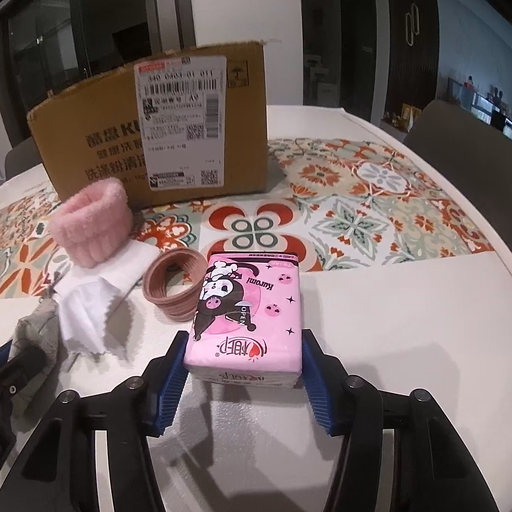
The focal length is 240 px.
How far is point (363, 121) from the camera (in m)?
0.442
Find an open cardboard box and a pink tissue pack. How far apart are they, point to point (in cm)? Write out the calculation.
Open cardboard box: at (161, 134), depth ≈ 17.5 cm
Pink tissue pack: at (246, 315), depth ≈ 10.7 cm
Difference across the image ≈ 15.4 cm
Depth difference = 17.5 - 10.7 = 6.8 cm
Straight-line distance = sqrt(difference across the image^2 + depth difference^2) = sqrt(15.4^2 + 6.8^2) = 16.8 cm
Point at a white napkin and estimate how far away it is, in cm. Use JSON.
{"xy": [130, 264], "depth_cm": 17.9}
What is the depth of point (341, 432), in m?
0.060
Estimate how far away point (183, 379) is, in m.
0.096
